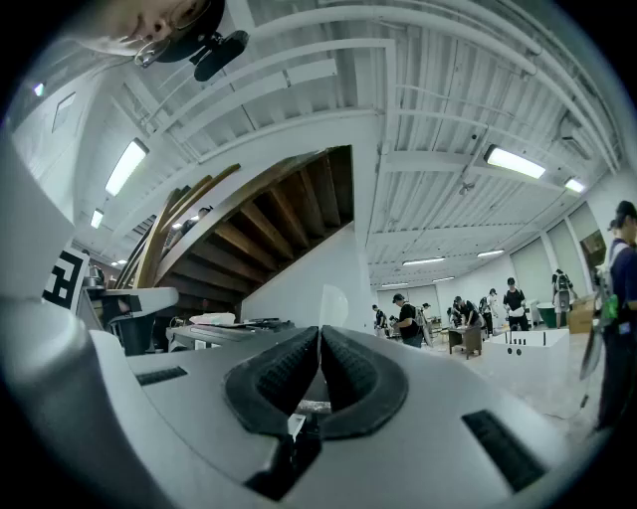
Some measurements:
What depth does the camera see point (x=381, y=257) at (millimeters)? 3697 mm or so.
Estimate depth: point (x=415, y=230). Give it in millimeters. Its depth is about 2659 mm.
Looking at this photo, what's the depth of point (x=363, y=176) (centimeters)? 132 cm.
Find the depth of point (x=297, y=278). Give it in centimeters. I'd estimate 210 cm.
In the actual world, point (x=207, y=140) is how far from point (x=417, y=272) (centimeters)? About 551 cm, straight-line.
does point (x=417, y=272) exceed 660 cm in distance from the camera nope
